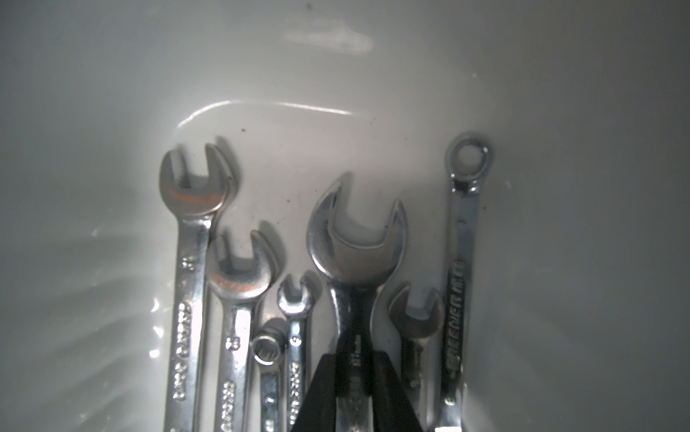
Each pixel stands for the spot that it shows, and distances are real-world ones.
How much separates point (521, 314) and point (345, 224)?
0.245 feet

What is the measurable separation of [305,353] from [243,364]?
26 millimetres

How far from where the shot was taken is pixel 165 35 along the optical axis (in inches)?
3.18

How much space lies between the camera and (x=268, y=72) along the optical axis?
8.4 centimetres

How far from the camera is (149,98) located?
0.281 feet

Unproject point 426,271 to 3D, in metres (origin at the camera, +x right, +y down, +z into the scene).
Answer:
(0.030, 0.017, 0.090)

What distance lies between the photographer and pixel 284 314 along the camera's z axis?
0.305 feet

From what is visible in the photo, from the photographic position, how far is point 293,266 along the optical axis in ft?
0.301

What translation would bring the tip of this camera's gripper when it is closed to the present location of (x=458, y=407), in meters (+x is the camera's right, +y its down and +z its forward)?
(0.044, 0.017, 0.000)

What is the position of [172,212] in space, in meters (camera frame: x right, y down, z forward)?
(-0.064, -0.003, 0.089)

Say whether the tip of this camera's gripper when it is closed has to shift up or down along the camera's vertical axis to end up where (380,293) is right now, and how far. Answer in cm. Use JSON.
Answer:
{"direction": "up", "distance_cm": 2.6}

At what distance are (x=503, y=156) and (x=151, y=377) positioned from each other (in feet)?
0.516

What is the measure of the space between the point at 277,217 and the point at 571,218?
0.350 ft

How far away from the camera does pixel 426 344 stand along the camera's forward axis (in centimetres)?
9.0

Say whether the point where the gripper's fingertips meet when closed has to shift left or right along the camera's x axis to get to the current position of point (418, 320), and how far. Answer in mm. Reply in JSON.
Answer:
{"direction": "right", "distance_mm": 26}

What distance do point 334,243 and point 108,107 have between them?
0.091 m

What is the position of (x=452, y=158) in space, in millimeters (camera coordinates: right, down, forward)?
(37, -20, 84)

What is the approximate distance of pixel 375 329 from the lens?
0.303ft

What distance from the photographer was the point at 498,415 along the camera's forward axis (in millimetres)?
98

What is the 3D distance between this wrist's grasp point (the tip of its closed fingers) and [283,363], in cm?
2.6

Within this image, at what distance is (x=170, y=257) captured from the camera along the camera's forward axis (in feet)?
0.316

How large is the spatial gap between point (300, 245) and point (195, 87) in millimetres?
64
